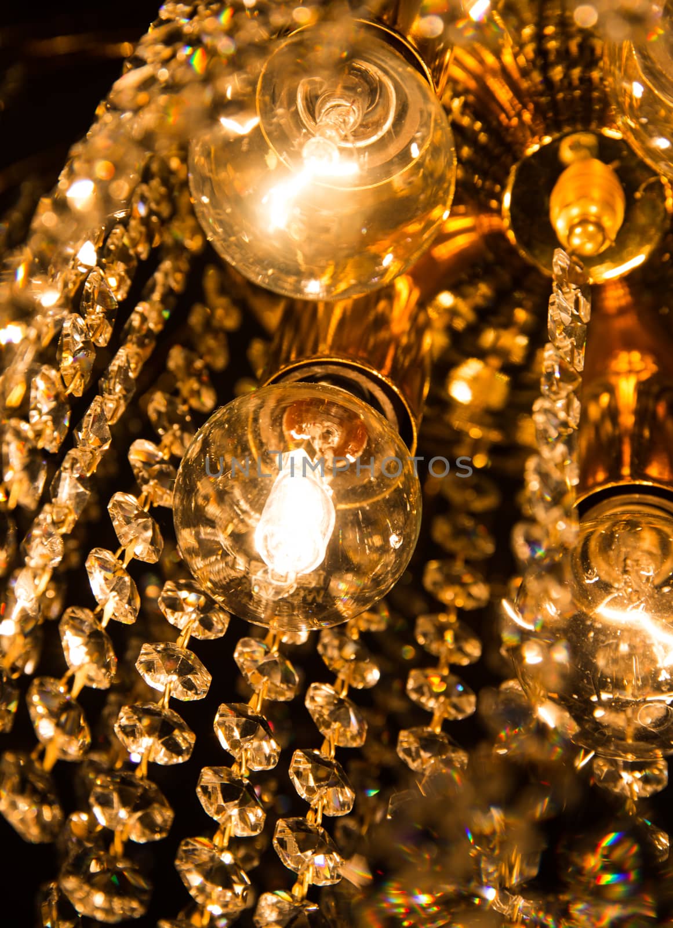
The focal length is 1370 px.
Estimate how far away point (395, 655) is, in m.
0.306
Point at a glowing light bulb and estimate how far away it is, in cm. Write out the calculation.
Pixel: (326, 167)
Opposite edges: (254, 281), (396, 53)
Span in pixels = sqrt((396 - 254)**2 + (281 - 53)**2) = 269 px
True span ~ 4.3 cm
Distance = focal length * true span / span in pixels = 1370 * 4.3 / 269 = 21.9 cm
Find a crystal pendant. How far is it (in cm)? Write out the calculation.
Pixel: (105, 886)
Opposite edges: (63, 869), (146, 904)
Span in pixels = sqrt((146 - 63)**2 + (904 - 869)**2) = 90 px
True span ~ 1.5 cm
Distance = focal length * true span / span in pixels = 1370 * 1.5 / 90 = 22.8 cm
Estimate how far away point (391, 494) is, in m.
0.222
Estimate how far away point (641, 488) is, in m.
0.253
